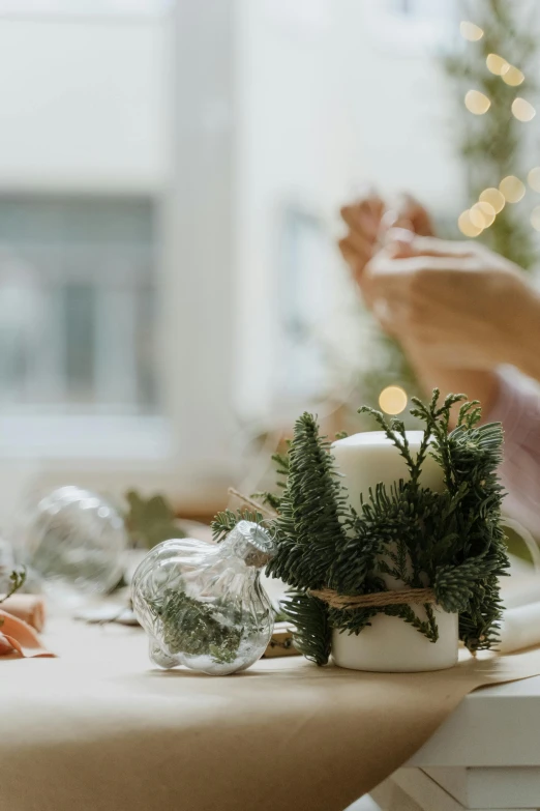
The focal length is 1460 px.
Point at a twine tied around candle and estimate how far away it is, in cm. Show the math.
Location: (375, 598)
Edges: (311, 596), (436, 598)
Apparent size = √((436 − 311)² + (598 − 596)²) = 125 px
Actual size ≈ 7.0 cm
Depth = focal length × actual size ÷ apparent size = 1460 × 7.0 ÷ 125 = 81.8 cm
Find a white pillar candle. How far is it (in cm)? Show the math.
Location: (389, 630)
Edges: (377, 431), (401, 671)
Apparent size = √((401 − 377)² + (671 − 431)²) = 241 px
Actual size ≈ 14.0 cm
Depth = focal length × actual size ÷ apparent size = 1460 × 14.0 ÷ 241 = 84.8 cm
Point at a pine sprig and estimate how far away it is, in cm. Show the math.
Location: (309, 511)
Edges: (303, 587), (313, 417)
Apparent size = √((313 − 303)² + (587 − 417)²) = 170 px
Actual size ≈ 9.9 cm
Depth = focal length × actual size ÷ apparent size = 1460 × 9.9 ÷ 170 = 85.0 cm
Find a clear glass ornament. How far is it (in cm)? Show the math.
Location: (206, 601)
Edges: (163, 667), (256, 524)
Apparent size = √((256 − 163)² + (667 − 524)²) = 171 px
Actual size ≈ 9.9 cm
Depth = focal length × actual size ÷ apparent size = 1460 × 9.9 ÷ 171 = 84.5 cm
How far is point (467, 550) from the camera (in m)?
0.835
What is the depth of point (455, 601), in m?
0.813
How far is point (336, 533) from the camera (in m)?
0.838
